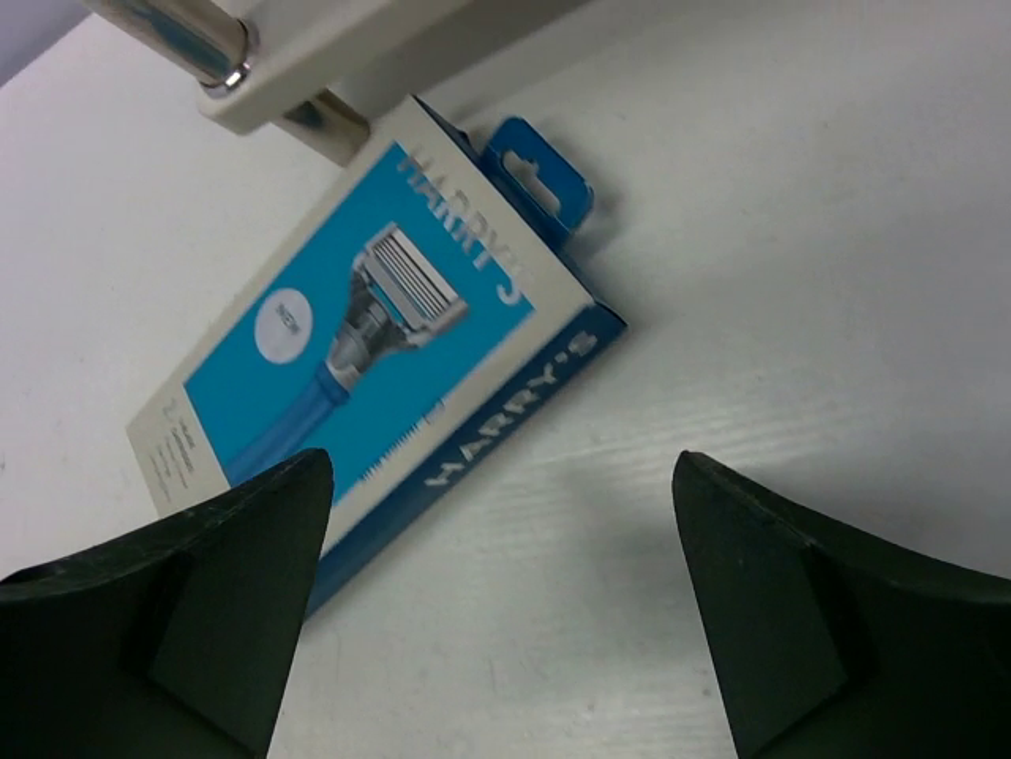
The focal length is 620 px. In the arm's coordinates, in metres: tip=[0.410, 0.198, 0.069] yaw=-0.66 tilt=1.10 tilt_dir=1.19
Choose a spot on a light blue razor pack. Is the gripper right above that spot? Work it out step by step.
Light blue razor pack: at (422, 312)
Spot straight below the gripper: (588, 462)
Offset right in the image: about -0.044 m
Offset up in the image: about 0.049 m
Image right, in the arm's axes = (cos(yaw), sin(yaw)) = (cos(-0.66), sin(-0.66)) = (0.790, -0.613)
Image up, in the arm's axes = (-sin(yaw), cos(yaw)) = (0.613, 0.790)
Move = offset right * image right + offset up * image up = -0.044 * (0.790, -0.613) + 0.049 * (0.613, 0.790) = (-0.005, 0.066) m
New position = tip + move = (0.410, 0.198) + (-0.005, 0.066) = (0.405, 0.264) m
Length of the move = sqrt((-0.005)^2 + 0.066^2) = 0.066 m
Lined up (within 0.02 m)? 0.066 >= 0.02, so no
